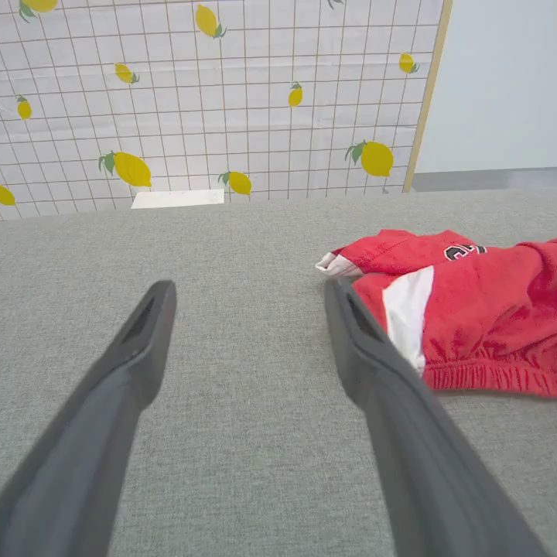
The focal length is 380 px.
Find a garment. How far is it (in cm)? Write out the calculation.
Position in the image: (524, 309)
Endpoints: (532, 241), (537, 396)
Apparent size = sqrt((537 - 532)**2 + (396 - 241)**2) = 155 px
Actual size ~ 9.1 cm
Distance from the camera = focal length * actual size / apparent size = 380 * 9.1 / 155 = 22.3 cm
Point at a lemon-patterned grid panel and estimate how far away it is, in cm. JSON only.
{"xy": [129, 101], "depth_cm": 81.4}
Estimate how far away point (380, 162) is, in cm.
91.5
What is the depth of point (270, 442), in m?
0.20
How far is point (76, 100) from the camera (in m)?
0.81
